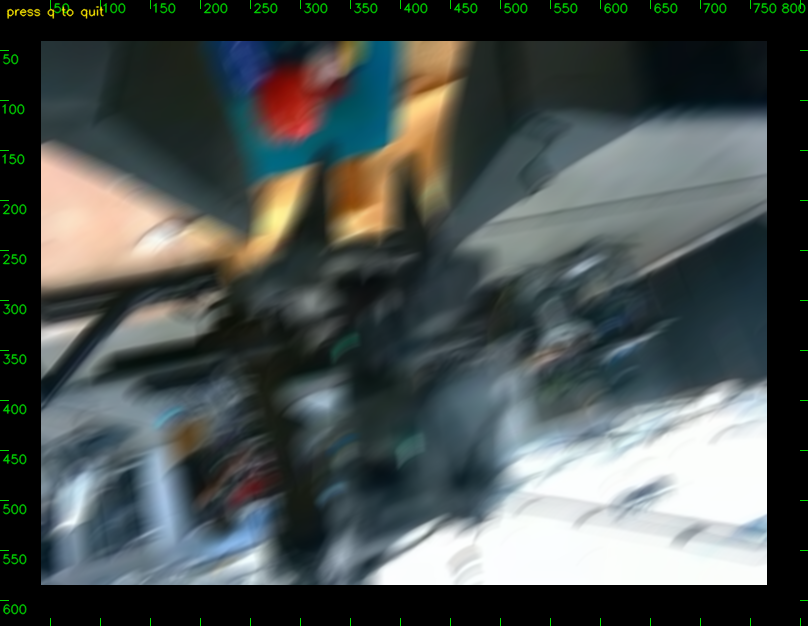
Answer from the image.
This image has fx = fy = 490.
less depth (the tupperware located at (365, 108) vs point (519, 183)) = point (519, 183)
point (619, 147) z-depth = 2403 mm
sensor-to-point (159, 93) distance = 67 mm
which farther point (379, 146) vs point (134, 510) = point (134, 510)
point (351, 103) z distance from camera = 395 mm
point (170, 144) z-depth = 69 mm
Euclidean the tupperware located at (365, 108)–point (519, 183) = 352 mm
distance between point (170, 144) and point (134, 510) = 5093 mm
